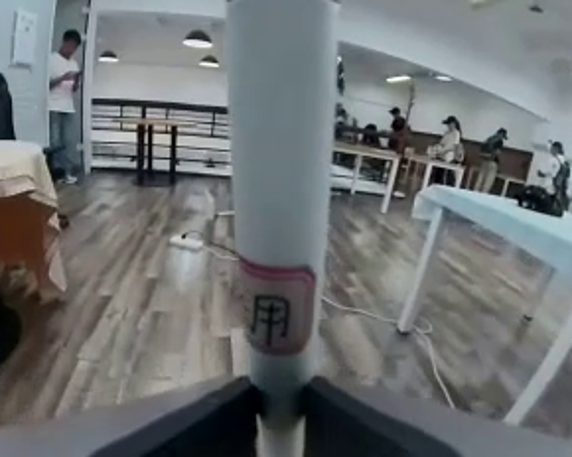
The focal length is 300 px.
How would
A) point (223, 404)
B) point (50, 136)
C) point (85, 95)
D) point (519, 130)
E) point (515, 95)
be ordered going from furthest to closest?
point (519, 130) > point (515, 95) > point (85, 95) > point (50, 136) > point (223, 404)

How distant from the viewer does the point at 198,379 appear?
3.272ft

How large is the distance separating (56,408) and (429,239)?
159.7cm

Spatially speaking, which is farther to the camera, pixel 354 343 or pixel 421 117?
pixel 421 117

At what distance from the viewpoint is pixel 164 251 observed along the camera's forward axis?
6.200 ft

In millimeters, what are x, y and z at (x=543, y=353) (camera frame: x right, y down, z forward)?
(1505, 727, 1345)

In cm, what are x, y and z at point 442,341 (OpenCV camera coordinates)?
(81.7, 58.9, 139.6)

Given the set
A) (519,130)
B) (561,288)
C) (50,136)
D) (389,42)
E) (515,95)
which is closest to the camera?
(561,288)

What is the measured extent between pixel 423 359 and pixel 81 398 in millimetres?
1400

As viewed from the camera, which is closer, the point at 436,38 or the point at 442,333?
the point at 442,333

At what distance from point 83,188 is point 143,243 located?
1679 millimetres

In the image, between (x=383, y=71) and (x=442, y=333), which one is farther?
(x=383, y=71)

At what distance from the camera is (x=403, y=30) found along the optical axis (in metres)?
3.677

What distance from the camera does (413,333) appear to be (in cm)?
143.3

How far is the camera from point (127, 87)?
4628mm

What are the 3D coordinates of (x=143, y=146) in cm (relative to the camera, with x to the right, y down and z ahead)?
(-171.9, -98.9, 333.3)

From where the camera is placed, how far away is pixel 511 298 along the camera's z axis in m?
1.953

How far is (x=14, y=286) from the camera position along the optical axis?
123.4cm

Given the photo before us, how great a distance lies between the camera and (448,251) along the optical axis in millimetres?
2730

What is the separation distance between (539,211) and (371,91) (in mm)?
4880

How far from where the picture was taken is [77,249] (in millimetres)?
1721

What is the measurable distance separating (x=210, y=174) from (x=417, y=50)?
356.8 centimetres

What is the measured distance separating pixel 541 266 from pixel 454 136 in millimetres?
2534
